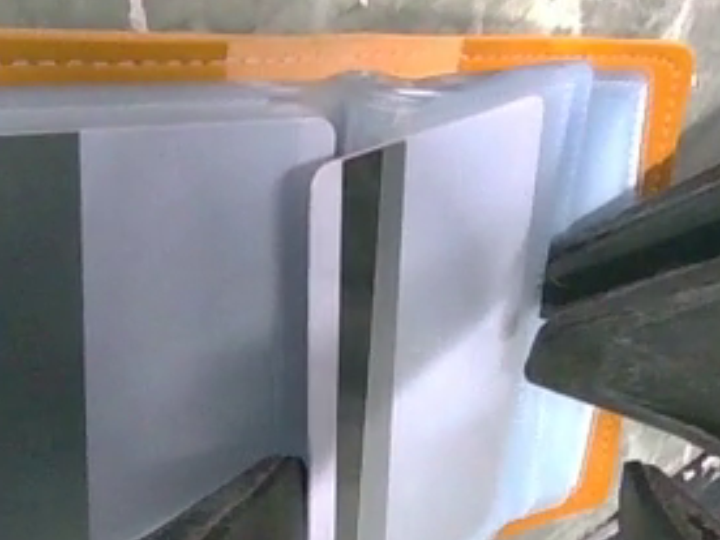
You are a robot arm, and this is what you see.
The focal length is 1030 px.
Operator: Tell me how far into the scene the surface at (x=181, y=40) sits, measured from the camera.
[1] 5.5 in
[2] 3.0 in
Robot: [1] 5.5 in
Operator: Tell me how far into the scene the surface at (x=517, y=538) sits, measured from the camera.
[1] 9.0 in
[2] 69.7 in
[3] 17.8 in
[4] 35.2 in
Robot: [1] 9.0 in
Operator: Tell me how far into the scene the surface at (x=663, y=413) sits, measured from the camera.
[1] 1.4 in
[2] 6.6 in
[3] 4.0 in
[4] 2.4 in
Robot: [2] 6.6 in
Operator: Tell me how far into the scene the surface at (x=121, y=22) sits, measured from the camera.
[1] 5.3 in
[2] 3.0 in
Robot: [1] 5.3 in
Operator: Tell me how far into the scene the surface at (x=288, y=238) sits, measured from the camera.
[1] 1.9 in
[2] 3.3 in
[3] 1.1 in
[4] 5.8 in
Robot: [4] 5.8 in
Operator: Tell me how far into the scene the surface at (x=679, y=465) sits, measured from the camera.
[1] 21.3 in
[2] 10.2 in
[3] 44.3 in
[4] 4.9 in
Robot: [2] 10.2 in
